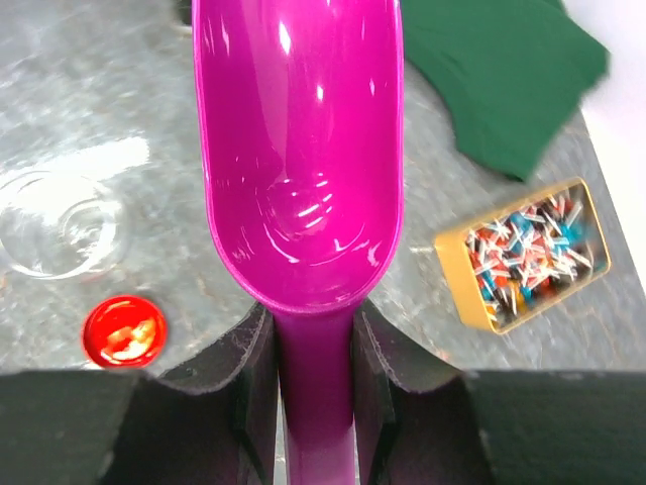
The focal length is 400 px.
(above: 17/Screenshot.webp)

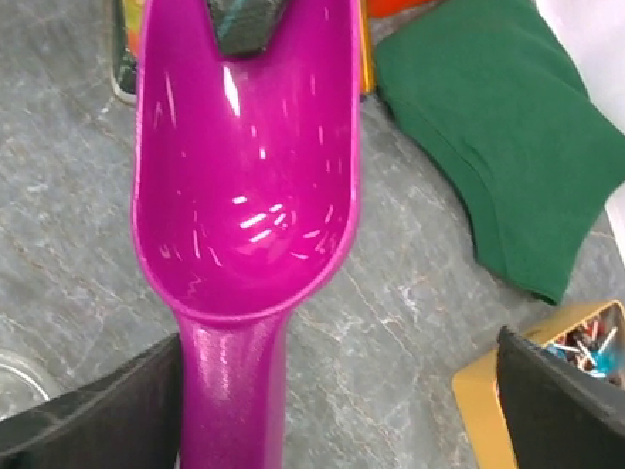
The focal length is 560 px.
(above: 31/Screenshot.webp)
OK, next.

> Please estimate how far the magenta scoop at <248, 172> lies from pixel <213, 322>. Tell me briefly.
Straight line: 5.1 cm.
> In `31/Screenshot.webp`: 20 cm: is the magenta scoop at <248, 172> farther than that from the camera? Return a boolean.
false
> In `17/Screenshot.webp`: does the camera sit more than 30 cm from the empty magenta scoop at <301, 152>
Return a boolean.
false
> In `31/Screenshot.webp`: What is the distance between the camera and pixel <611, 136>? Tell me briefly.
Its depth is about 55.4 cm.
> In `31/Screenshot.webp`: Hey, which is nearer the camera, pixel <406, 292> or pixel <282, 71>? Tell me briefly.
Pixel <282, 71> is closest.
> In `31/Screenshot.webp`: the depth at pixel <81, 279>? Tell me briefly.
33.9 cm or so.
